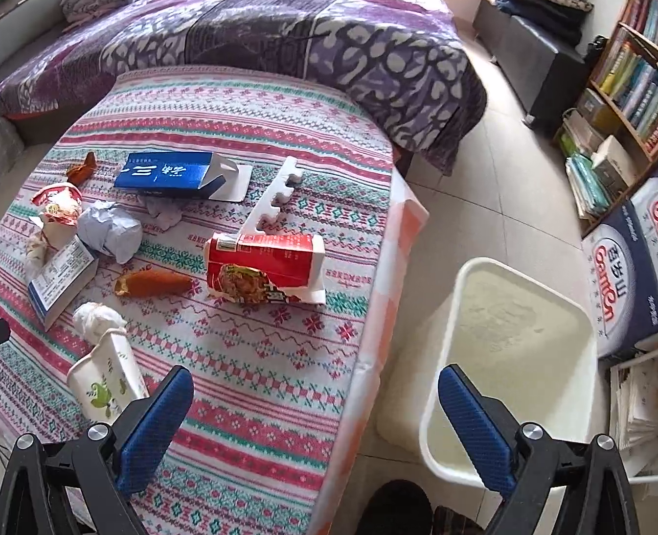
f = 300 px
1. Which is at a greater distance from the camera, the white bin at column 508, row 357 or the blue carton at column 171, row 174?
Looks like the white bin.
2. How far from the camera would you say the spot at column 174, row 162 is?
The spot at column 174, row 162 sits about 0.272 m away.
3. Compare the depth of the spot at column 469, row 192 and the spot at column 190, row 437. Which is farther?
The spot at column 469, row 192 lies farther out.
